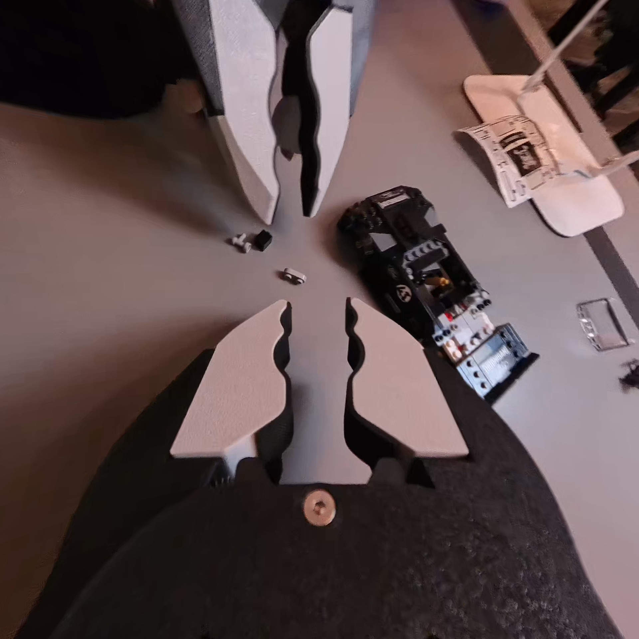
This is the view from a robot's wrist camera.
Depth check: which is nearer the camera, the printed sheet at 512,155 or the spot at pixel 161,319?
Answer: The spot at pixel 161,319.
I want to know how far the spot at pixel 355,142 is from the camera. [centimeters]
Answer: 23.9 cm.
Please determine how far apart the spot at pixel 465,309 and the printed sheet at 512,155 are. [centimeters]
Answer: 21.3 cm.
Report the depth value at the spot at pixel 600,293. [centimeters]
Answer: 28.5 cm.
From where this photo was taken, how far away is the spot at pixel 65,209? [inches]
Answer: 6.1 in.
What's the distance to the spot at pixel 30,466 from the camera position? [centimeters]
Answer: 12.0 cm.
